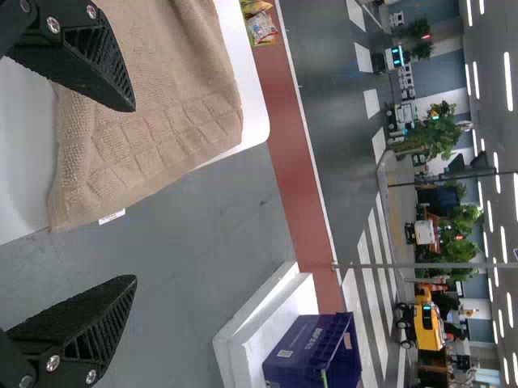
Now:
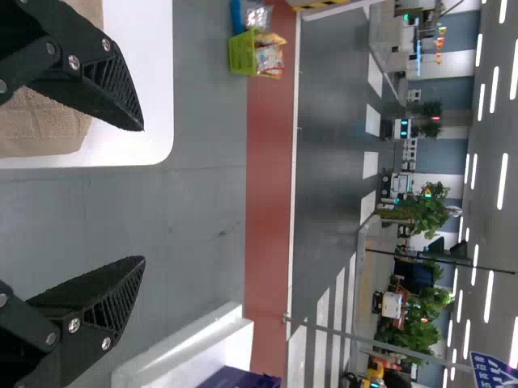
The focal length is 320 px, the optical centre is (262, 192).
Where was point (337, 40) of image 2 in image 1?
out of view
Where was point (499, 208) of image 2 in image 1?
[511, 110]
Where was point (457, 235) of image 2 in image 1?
[473, 149]
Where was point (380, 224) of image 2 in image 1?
[394, 158]
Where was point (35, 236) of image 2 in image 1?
[123, 242]
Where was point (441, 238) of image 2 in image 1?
[459, 155]
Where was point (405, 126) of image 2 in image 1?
[397, 54]
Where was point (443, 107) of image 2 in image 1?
[429, 22]
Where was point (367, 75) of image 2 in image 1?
[347, 12]
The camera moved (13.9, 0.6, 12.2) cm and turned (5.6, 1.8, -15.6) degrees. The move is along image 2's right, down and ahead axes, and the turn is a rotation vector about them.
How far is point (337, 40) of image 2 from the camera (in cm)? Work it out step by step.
Same point in image 1: out of view, so can't triangulate
Depth: about 396.3 cm
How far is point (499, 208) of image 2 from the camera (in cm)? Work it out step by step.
Same point in image 1: (511, 110)
Lens distortion: small
Without the rotation = (511, 110) rotated by (-5.6, -1.8, 15.6) degrees = (501, 210)
Disparity in x = 501 - 499 = 2 px, too small to triangulate
Depth: about 700.1 cm
